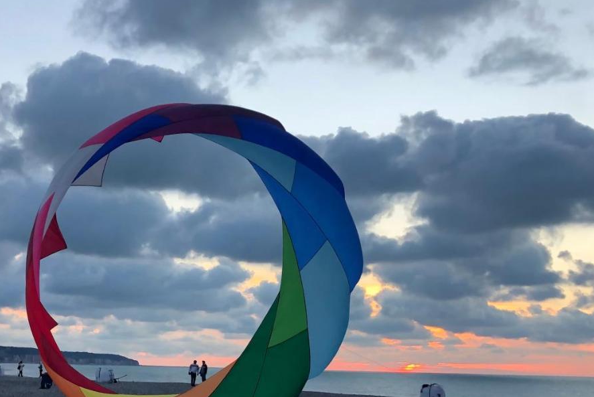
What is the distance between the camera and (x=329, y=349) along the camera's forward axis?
12.4 metres

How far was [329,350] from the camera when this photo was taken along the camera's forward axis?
1235 centimetres

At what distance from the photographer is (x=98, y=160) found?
12.3 metres

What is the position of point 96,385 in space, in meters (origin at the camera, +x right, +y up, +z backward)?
(-3.49, -3.27, -12.32)

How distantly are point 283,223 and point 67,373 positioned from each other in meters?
4.63

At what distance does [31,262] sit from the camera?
1193 cm

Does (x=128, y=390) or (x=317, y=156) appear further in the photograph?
(x=128, y=390)

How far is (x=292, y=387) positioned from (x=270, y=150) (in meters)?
4.19

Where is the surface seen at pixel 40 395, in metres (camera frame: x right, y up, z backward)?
(-10.16, -7.80, -27.85)

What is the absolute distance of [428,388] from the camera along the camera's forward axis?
29.6 m

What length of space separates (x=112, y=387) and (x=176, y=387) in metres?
3.29

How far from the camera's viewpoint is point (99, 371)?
42.4 m

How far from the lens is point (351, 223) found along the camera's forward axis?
13.2 metres

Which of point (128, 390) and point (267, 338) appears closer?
point (267, 338)

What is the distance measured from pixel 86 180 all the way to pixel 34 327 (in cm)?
301

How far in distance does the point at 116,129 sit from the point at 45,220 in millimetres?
1955

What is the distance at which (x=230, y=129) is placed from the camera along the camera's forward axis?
1280 cm

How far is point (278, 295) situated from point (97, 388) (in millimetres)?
3496

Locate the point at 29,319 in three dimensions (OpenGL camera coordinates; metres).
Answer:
(-4.56, -2.05, -12.03)

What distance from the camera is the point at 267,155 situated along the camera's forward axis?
13.1m

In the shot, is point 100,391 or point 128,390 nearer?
point 100,391
